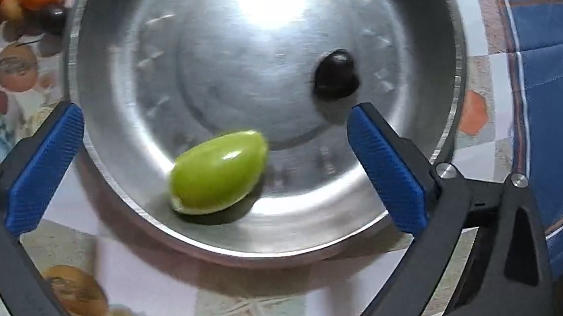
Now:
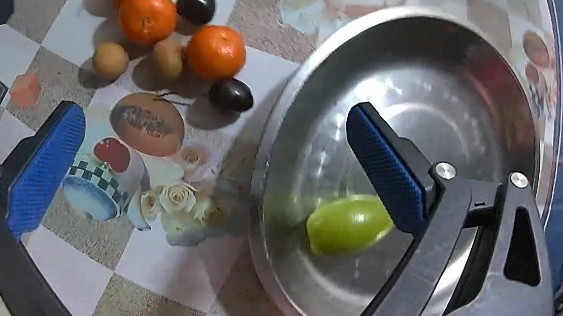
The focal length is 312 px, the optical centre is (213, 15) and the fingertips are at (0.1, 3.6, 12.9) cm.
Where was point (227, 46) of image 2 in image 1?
out of view
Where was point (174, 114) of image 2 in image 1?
[30, 52]
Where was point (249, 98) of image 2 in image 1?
[64, 14]
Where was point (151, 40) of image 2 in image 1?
out of view
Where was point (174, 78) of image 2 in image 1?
[22, 22]
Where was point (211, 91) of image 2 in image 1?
[40, 19]
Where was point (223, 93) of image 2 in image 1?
[50, 18]
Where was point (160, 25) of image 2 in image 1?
out of view
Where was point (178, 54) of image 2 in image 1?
[17, 1]
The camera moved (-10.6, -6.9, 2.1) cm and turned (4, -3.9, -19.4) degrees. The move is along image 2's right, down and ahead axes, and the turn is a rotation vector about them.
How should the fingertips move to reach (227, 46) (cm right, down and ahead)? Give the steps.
Match in image 1: out of view, so can't triangulate
Depth ≈ 18.8 cm
Right of the camera = (x − centre x) × depth ÷ focal length = (227 − 213) × 18.8 ÷ 312 = 0.8 cm
Down from the camera = (y − centre y) × depth ÷ focal length = (46 − 15) × 18.8 ÷ 312 = 1.9 cm
From the fingertips = (right, down, depth) − fingertips = (0.8, 1.9, 18.8) − (0.1, 3.6, 12.9) = (0.7, -1.7, 5.9) cm
Between the fingers? no
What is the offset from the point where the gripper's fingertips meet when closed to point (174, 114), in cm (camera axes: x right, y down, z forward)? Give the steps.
Match in image 1: (30, 52)
Lens distortion: too large to triangulate
Depth ≈ 19.9 cm
Right of the camera ≈ -2.6 cm
Down from the camera ≈ 6.6 cm
From the fingertips = (right, down, depth) − fingertips = (-2.6, 6.6, 19.9) − (0.1, 3.6, 12.9) = (-2.7, 3.0, 7.0) cm
Between the fingers? no
